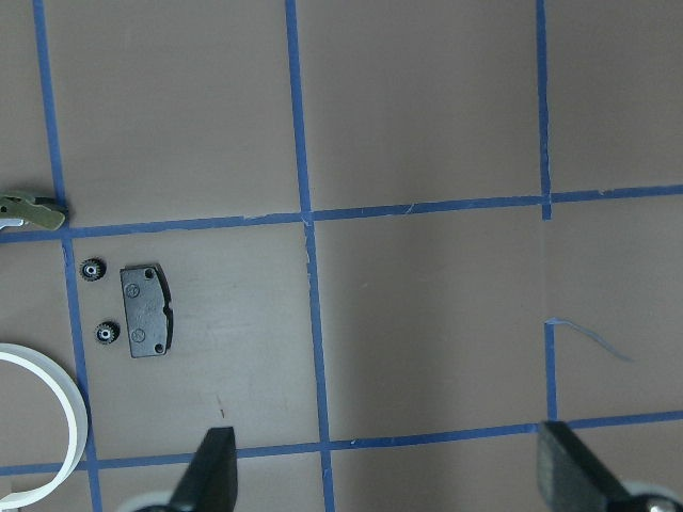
[request] Moving forward 25 cm along where it's aimed, does the hand stay short of the gears at x=92, y=272? (yes/no)
[reply] yes
[request] Need to align with the gears at x=92, y=272: what's my horizontal and vertical correction? A rough figure will do.
[reply] left 26 cm, then up 1 cm
